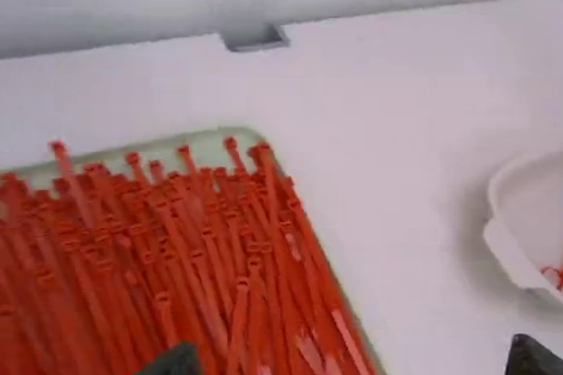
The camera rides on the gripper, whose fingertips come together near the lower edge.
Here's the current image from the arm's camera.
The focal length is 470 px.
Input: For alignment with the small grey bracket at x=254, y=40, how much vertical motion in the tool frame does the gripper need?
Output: Up by 0.5cm
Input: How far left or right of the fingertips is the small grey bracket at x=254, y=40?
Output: Left by 10.1cm
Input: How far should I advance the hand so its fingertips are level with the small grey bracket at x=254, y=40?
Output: About 42.9cm
